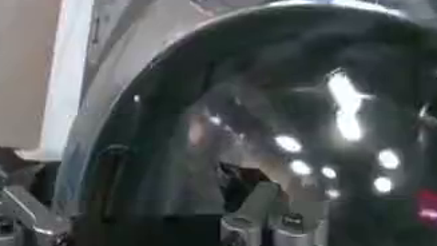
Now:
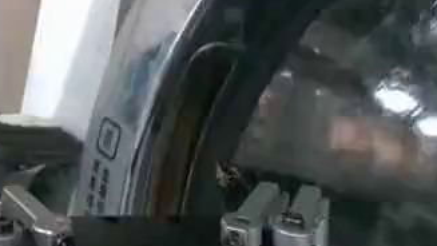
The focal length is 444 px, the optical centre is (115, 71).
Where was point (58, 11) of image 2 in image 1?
[68, 52]
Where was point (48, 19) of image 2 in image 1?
[60, 59]
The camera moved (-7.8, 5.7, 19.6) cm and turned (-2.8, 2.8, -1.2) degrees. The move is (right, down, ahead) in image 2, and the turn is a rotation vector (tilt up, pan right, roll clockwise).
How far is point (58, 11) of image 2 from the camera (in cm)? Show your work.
Match in image 1: (68, 52)
Lens distortion: small
Corrected for the turn = (68, 52) rotated by (2.8, -2.8, 1.2) degrees = (46, 29)
Disparity in y = 29 − 11 = 18 px
Pixels from centre = 29 − 71 = -42 px
Depth = (focal length × move down − pixels from centre × move ahead) / disparity = (444 × 5.7 − (-42) × 19.6) / 18 = (2530.8 − (-823.2)) / 18 = 3354 / 18 = 186.3 cm
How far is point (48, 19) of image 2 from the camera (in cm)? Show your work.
Match in image 1: (60, 59)
Lens distortion: small
Corrected for the turn = (60, 59) rotated by (2.8, -2.8, 1.2) degrees = (38, 36)
Disparity in y = 36 − 19 = 17 px
Pixels from centre = 36 − 71 = -35 px
Depth = (focal length × move down − pixels from centre × move ahead) / disparity = (444 × 5.7 − (-35) × 19.6) / 17 = (2530.8 − (-686)) / 17 = 3216.8 / 17 = 189.2 cm
